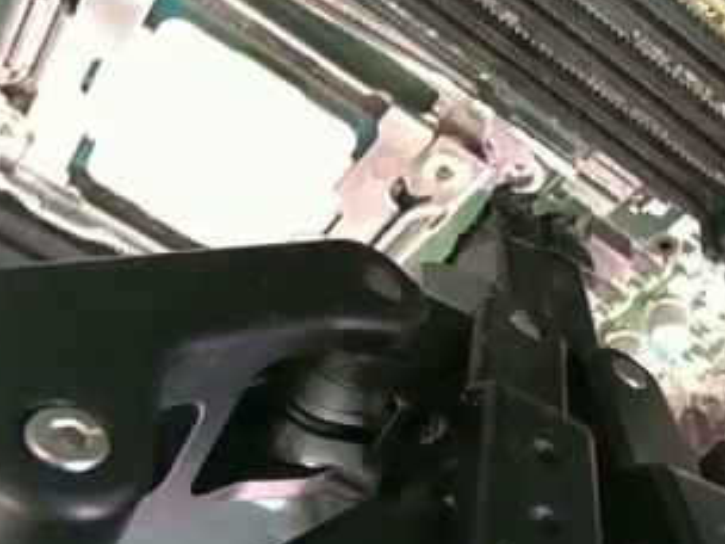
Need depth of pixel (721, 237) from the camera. 16.0 cm.
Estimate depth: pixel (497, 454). 8.5 cm.
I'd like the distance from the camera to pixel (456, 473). 8.8 cm.
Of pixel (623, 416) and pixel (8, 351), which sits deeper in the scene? Pixel (623, 416).
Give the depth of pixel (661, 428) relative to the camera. 11.1 cm.
